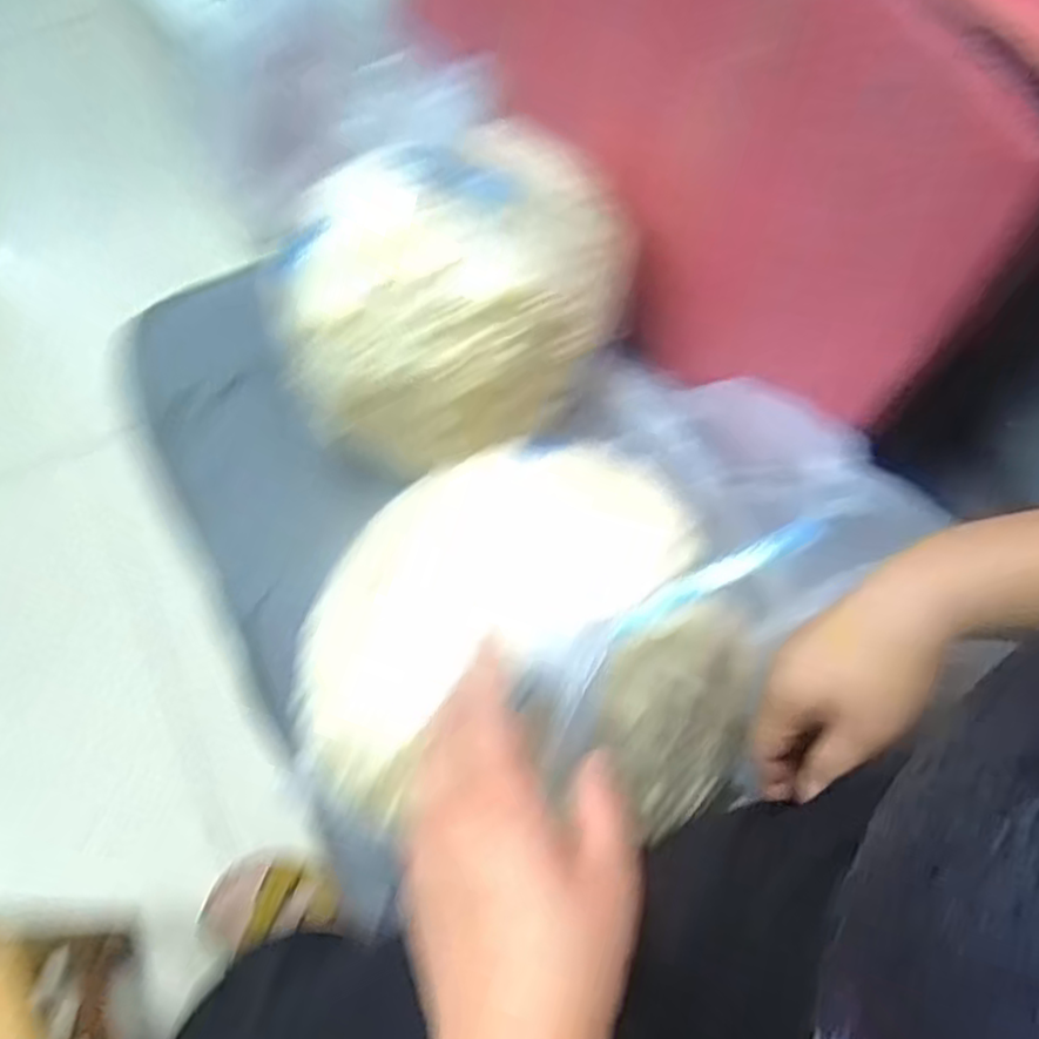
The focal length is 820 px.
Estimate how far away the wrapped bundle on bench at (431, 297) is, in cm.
52.3
